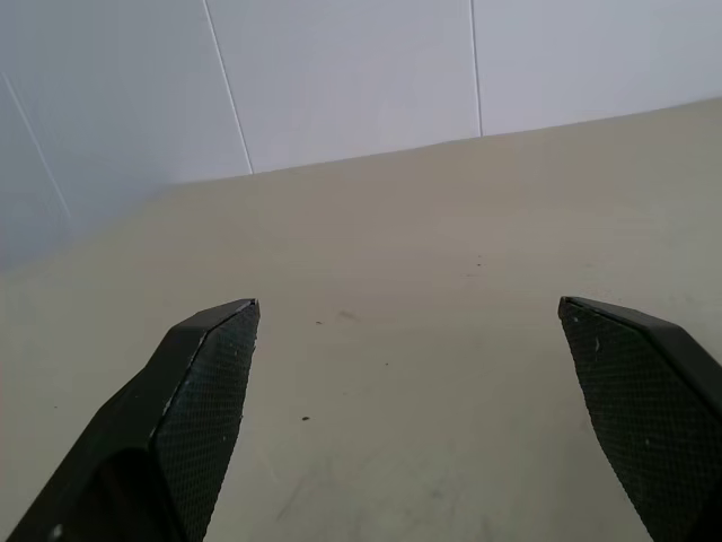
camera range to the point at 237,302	3.9 inches
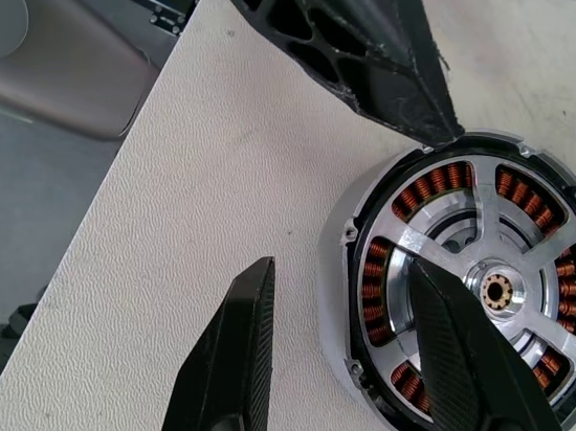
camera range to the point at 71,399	4.5 inches
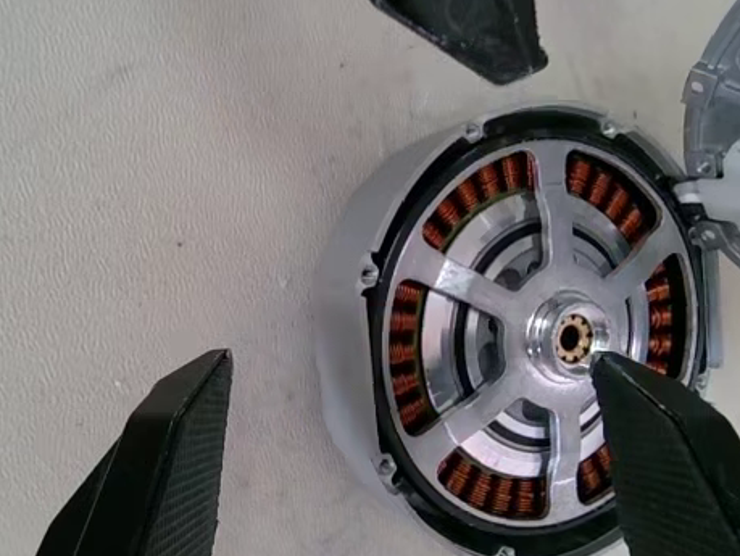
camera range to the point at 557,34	6.8 inches
